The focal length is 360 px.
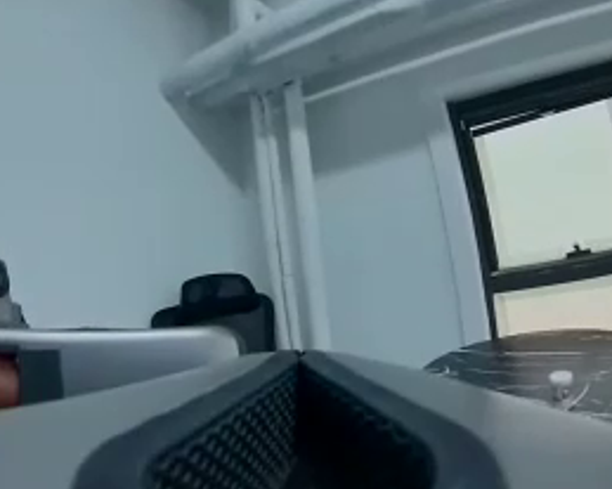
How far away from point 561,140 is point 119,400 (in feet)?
6.191

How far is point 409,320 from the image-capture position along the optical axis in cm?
148.7

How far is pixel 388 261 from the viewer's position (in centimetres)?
152.2

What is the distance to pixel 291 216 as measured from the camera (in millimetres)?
1533

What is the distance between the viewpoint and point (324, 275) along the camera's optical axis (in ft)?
5.485

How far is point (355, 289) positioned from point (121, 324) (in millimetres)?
952

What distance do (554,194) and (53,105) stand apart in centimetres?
209.8

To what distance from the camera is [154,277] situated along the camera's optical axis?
1.365 meters

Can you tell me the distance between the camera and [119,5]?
49.10 inches

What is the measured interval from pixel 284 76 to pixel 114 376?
1.504 metres

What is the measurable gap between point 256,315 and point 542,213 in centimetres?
136.0

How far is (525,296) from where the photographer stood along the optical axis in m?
1.544

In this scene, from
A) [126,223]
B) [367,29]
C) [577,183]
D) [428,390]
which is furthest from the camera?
[577,183]

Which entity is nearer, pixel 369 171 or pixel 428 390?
pixel 428 390

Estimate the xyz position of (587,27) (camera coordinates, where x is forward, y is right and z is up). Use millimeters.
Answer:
(1040, 1143, 815)

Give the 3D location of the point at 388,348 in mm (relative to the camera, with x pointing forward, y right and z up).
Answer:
(1535, 350, -451)

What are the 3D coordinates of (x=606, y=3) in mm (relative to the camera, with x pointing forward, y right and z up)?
(983, 1239, 913)

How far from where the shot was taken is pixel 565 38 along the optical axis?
1.092 meters

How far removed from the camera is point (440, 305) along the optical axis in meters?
1.422

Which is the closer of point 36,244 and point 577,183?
point 36,244

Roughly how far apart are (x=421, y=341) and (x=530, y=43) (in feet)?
4.294

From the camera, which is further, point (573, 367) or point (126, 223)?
point (126, 223)

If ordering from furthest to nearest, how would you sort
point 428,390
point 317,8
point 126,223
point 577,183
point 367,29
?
point 577,183
point 126,223
point 367,29
point 317,8
point 428,390
